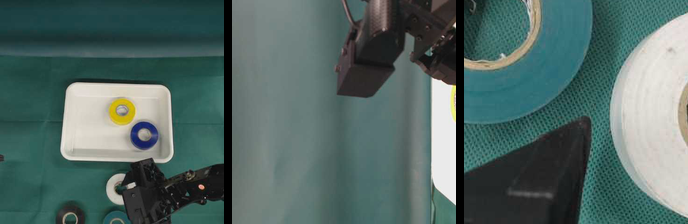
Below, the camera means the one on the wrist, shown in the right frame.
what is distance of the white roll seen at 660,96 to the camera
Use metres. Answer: 0.172
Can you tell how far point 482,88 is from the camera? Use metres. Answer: 0.165
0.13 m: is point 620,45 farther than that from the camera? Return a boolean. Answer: True
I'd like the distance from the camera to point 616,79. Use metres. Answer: 0.189
